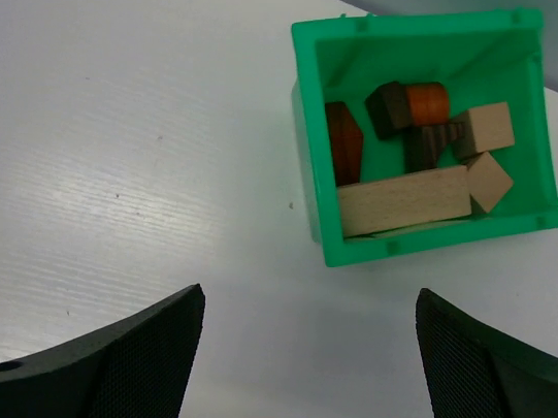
**If this image is rotated 90 degrees counterclockwise, would the tan cube seen at (x=488, y=181) end up below or above the gripper?**
Above.

**If the gripper moves right in the camera's view, relative to the tan block seen at (x=488, y=128) is it heading toward it or away from it?**
Toward it.

